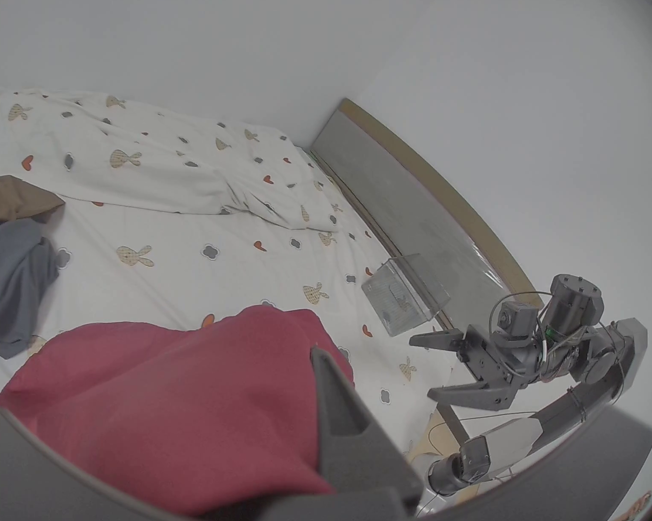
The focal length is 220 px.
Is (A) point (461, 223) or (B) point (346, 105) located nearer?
(A) point (461, 223)

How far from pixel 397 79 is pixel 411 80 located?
9.3 cm

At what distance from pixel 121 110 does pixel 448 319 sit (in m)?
1.583

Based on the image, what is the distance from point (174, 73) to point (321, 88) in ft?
2.532

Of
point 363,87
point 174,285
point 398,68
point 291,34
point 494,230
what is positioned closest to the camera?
point 174,285

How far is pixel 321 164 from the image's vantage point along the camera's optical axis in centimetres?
130.9

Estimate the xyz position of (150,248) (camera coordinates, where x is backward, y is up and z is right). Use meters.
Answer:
(-0.394, 0.018, -0.383)

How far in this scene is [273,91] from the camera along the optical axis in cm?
86.5

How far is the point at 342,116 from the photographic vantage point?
3.801 feet

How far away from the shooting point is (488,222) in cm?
93.1

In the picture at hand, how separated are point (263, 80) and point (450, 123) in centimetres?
96.3

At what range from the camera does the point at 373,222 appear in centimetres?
115.2

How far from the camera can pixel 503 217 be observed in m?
0.884

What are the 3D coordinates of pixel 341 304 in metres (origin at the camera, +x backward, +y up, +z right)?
(-0.667, -0.132, 0.048)

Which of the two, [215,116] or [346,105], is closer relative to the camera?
[215,116]

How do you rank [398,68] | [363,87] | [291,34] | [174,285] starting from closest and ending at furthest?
[174,285] < [291,34] < [398,68] < [363,87]

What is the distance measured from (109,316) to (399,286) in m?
0.728

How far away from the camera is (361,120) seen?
3.683 ft

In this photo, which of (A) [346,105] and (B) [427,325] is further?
(A) [346,105]

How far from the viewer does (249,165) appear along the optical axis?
2.357 feet

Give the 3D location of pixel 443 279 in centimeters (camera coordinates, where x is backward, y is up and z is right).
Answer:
(-97.8, -9.6, 54.6)

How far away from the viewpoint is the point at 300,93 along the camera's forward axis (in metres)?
0.962

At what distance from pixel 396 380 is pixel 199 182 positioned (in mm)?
795
